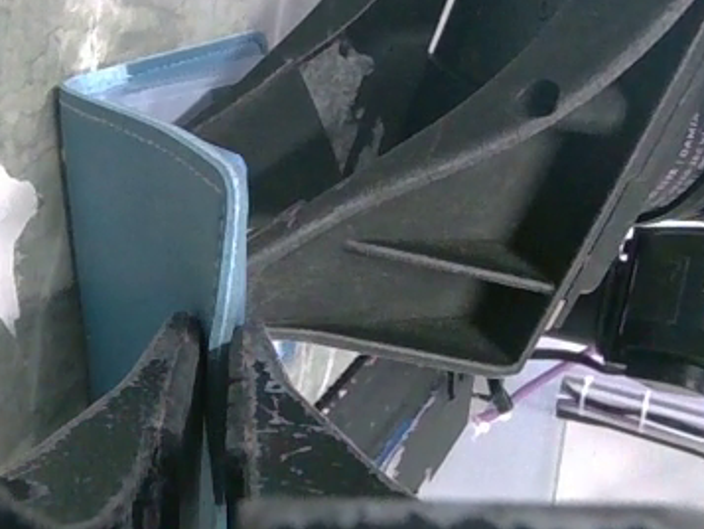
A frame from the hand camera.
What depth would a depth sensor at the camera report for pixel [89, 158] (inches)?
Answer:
6.7 in
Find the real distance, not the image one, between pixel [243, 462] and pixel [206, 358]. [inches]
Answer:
1.7 in
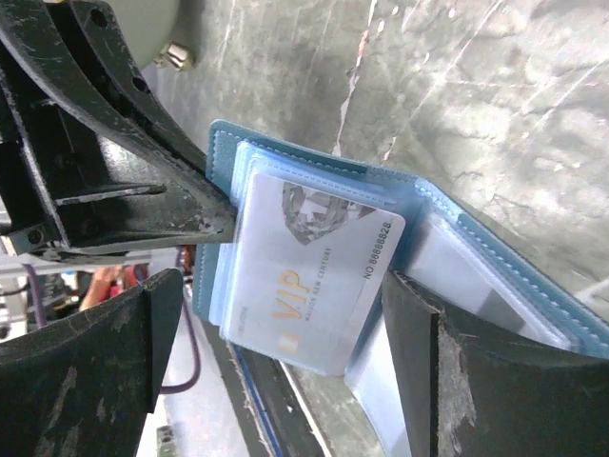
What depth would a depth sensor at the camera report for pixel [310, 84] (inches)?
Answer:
8.3 in
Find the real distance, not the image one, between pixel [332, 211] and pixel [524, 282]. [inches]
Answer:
2.4 in
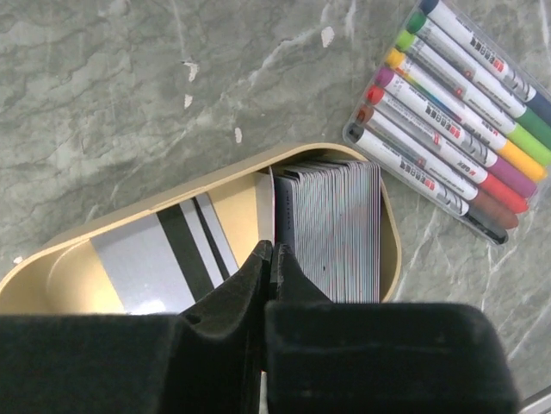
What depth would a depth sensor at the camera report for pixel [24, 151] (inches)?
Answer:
7.3 in
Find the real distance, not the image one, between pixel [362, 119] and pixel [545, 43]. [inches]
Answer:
6.1 in
